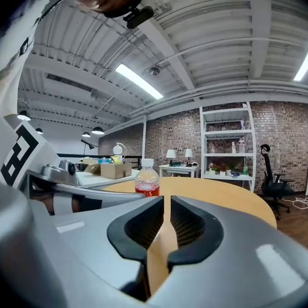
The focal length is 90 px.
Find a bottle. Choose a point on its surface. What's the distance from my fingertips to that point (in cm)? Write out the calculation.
Where the fingertips would meet: at (159, 193), depth ≈ 10.7 cm
Bottle: at (146, 181), depth ≈ 20.6 cm
Forward = object depth − fingertip depth = 20.6 − 10.7 = 9.9 cm
Right of the fingertips ≈ -3.8 cm
Down from the fingertips ≈ 2.0 cm
Distance = √(forward² + right² + down²) = √(9.9² + (-3.8)² + 2.0²) = 10.8 cm
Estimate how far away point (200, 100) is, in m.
2.38
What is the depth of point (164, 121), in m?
3.05
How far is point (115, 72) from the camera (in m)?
1.69
